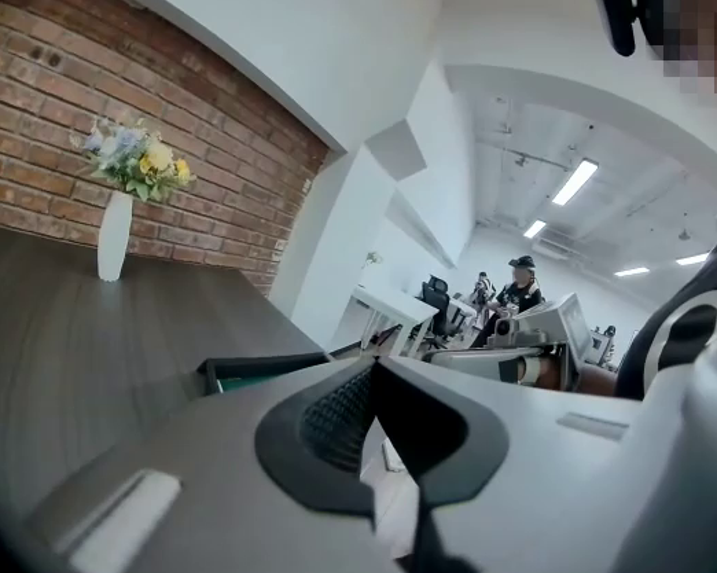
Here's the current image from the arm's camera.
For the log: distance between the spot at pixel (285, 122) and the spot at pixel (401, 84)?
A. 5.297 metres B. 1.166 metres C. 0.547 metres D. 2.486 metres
C
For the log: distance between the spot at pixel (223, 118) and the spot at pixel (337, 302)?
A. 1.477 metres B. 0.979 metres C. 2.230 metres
B
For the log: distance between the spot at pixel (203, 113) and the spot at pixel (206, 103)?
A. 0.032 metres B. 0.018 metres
A
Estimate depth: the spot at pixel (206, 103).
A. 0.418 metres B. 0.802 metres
A
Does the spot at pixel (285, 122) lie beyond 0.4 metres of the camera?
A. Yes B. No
A
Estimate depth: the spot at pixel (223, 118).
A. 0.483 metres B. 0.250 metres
A
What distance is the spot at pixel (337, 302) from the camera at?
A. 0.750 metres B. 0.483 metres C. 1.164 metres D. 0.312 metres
C
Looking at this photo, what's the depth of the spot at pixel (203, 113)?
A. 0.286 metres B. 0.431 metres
B
